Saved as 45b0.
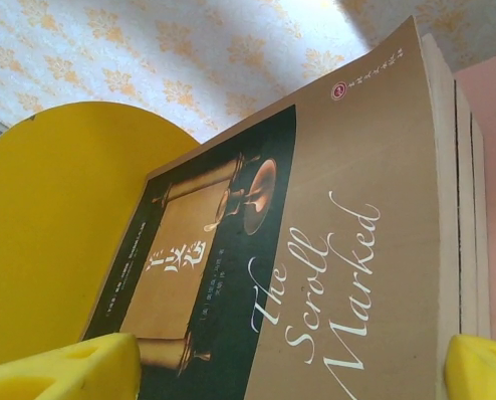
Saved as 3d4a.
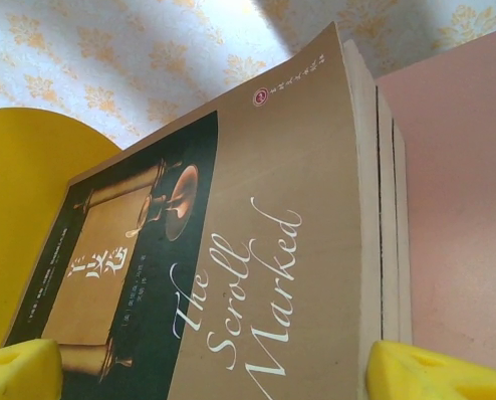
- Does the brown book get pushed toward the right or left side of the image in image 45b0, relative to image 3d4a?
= right
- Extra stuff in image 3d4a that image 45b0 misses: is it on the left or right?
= right
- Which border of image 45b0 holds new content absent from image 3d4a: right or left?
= left
